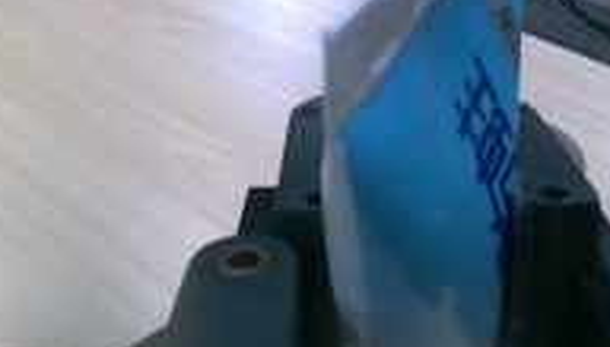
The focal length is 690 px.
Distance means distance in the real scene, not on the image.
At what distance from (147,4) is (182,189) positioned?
144 mm

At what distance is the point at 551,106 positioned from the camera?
1.140 ft

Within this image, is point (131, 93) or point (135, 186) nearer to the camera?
point (135, 186)

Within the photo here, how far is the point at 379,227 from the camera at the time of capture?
0.068 m

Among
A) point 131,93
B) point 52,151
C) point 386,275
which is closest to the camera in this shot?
point 386,275

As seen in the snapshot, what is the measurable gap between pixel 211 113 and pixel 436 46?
0.947 feet

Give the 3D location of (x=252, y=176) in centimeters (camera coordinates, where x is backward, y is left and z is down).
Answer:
(-32.2, 2.4, 0.1)

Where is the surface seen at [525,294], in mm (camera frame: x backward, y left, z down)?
(-80, -26, 14)

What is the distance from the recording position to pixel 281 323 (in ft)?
0.211

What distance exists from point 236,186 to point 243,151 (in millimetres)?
21

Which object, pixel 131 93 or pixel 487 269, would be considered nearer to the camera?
pixel 487 269

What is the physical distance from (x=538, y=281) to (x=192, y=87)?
30.0 centimetres

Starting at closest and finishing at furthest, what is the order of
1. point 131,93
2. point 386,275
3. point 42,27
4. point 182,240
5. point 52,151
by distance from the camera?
1. point 386,275
2. point 182,240
3. point 52,151
4. point 131,93
5. point 42,27

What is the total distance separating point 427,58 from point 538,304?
0.109 feet

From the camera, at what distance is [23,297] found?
28.6 centimetres

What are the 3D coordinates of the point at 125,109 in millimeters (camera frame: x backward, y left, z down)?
(-351, 89, -33)

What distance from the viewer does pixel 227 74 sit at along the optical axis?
36.6cm

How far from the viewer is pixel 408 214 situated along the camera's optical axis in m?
0.068

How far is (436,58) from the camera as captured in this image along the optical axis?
2.62 inches

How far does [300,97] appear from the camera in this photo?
355 mm

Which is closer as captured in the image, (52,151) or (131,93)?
(52,151)

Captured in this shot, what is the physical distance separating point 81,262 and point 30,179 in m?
0.055

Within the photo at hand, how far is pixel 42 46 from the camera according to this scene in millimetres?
385
